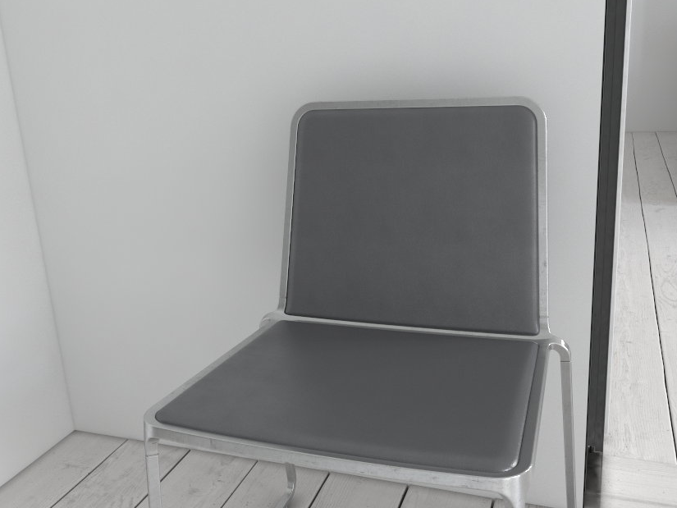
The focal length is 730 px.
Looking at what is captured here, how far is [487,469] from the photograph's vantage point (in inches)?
30.3

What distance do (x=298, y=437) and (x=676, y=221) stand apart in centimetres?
290

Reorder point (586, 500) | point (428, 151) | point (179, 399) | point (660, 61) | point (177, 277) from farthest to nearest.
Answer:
point (660, 61), point (177, 277), point (586, 500), point (428, 151), point (179, 399)

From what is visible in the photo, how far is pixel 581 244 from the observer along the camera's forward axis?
1249mm

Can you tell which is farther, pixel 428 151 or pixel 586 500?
pixel 586 500

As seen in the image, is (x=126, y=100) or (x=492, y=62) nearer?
(x=492, y=62)

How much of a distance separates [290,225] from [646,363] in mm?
1216

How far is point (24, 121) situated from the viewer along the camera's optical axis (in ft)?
5.18

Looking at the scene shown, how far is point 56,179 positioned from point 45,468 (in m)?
0.65

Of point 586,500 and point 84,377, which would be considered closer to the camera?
point 586,500

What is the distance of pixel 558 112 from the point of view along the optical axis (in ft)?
3.93

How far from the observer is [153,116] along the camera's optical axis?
1.46 meters

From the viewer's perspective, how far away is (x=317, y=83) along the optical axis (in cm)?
133

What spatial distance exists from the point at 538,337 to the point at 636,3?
5.23 m

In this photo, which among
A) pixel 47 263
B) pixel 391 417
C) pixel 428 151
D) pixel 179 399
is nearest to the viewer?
pixel 391 417

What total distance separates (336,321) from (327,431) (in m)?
0.38

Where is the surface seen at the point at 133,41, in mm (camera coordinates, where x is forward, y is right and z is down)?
(1429, -404, -419)

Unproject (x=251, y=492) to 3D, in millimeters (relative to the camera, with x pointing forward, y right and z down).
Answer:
(1516, -181, 497)

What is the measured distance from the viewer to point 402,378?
99 cm

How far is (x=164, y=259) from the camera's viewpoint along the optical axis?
5.12 feet

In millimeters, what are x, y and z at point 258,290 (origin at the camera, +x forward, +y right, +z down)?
(1501, -164, 74)

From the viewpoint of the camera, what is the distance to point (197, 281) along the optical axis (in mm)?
1547

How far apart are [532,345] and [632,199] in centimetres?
290
